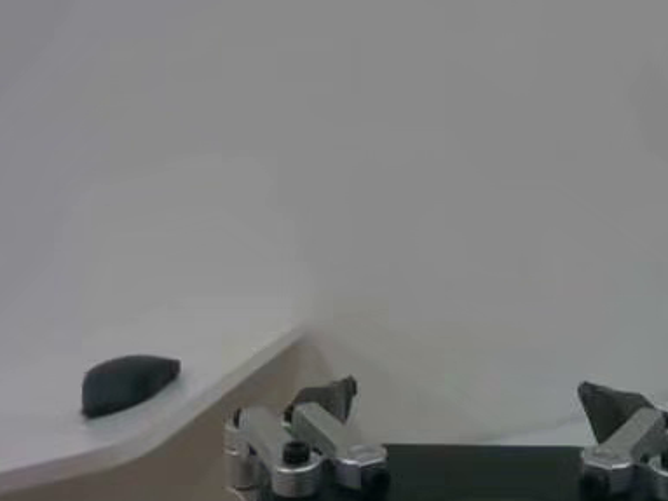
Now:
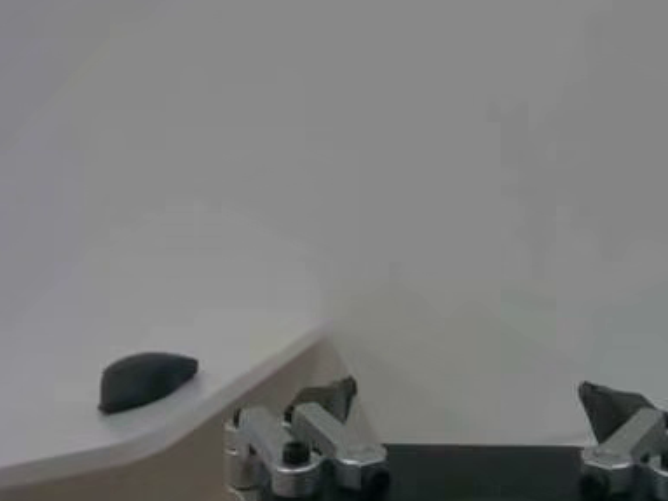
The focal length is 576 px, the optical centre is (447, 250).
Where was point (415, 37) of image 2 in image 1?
[389, 33]
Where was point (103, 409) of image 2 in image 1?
[85, 414]
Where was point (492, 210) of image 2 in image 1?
[469, 204]
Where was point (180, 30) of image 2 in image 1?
[150, 29]
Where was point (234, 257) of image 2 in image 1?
[212, 257]
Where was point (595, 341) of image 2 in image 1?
[573, 330]
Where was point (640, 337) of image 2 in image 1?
[617, 325]
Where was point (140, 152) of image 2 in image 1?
[113, 153]
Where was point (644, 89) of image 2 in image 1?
[615, 83]
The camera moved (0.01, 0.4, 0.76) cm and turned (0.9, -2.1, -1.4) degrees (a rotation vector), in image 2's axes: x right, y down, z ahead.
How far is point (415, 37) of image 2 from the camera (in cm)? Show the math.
Same point in image 1: (389, 33)
Lens distortion: small
With the camera's turn undone = (389, 33) rotated by (-0.9, 2.1, 1.4) degrees = (416, 43)
Shift in y = 43 − 37 = 6 px, too small to triangulate
Depth ≈ 62.1 cm
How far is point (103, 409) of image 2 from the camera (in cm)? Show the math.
Same point in image 1: (85, 414)
Lens distortion: small
With the camera's turn undone = (85, 414) rotated by (-0.9, 2.1, 1.4) degrees = (108, 412)
Shift in x = 108 − 103 = 5 px, too small to triangulate
Depth ≈ 49.2 cm
